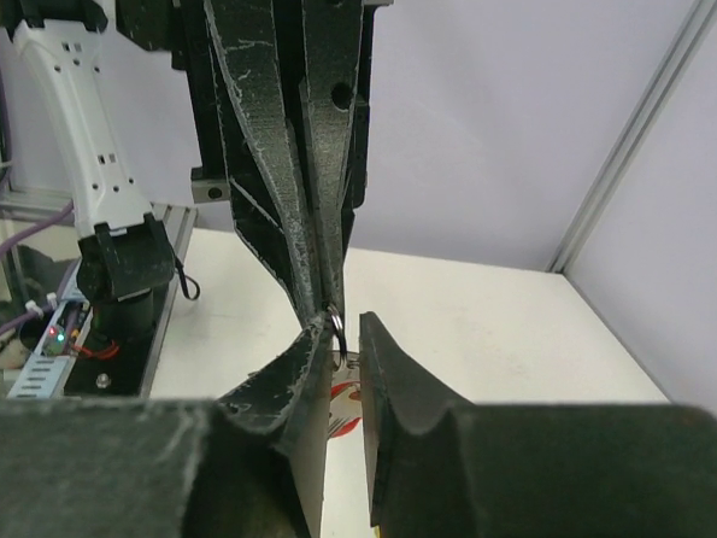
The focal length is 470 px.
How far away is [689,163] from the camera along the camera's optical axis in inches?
28.50

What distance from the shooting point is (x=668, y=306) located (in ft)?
2.395

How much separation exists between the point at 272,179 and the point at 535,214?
844mm

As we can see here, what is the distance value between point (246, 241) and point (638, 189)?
0.820 meters

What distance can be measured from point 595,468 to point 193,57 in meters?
0.180

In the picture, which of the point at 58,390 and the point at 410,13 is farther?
the point at 410,13

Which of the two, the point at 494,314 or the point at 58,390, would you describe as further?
the point at 494,314

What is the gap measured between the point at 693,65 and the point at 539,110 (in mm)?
233

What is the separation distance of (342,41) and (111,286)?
0.383 meters

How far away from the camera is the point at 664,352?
72.8 centimetres

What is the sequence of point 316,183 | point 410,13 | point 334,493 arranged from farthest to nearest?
point 410,13 > point 334,493 > point 316,183

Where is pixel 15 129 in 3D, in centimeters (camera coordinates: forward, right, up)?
(67.8, -51.0, 20.6)

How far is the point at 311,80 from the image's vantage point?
0.154m

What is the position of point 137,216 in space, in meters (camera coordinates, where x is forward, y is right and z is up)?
(0.461, -0.220, 0.052)

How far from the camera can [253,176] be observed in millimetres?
175

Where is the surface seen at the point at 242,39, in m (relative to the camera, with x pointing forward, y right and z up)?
(0.146, -0.036, 0.072)

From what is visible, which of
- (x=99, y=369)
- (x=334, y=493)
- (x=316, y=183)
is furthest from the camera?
(x=99, y=369)

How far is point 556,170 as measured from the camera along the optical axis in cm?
85.9

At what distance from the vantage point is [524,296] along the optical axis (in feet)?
2.720

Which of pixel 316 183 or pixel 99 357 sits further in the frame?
pixel 99 357

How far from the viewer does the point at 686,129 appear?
0.734 metres

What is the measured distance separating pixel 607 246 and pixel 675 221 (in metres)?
0.138

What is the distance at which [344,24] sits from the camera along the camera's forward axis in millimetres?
153
